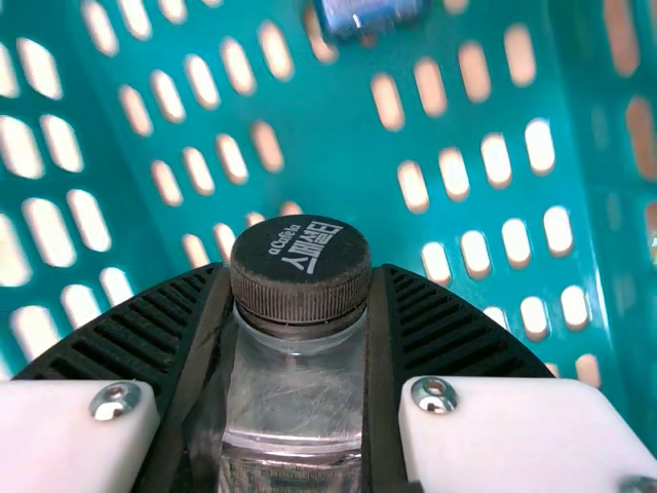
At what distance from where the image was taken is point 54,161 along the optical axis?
15.5 cm

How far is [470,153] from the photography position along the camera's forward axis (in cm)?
16.9

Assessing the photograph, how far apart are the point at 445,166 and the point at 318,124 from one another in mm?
57

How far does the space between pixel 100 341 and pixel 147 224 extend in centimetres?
11.6

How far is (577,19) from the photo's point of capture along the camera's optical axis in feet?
0.458

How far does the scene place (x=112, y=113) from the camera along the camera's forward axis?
184mm

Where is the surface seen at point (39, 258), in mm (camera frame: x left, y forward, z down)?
(103, 141, 6)

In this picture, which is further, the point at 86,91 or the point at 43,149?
the point at 86,91

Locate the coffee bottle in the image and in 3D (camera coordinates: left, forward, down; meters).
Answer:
(301,270), at (0.007, 0.104, 0.008)

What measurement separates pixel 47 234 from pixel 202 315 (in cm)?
8.9

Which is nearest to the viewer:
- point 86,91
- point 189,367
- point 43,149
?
point 189,367

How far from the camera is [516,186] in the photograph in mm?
170

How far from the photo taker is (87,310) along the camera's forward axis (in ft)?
0.501

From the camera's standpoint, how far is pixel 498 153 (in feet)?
0.548

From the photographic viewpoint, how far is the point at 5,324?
12.6 cm

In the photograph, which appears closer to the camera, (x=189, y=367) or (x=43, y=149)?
(x=189, y=367)

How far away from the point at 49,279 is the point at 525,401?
0.153 meters

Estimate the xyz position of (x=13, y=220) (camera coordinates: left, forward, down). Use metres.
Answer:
(0.108, 0.136, -0.007)
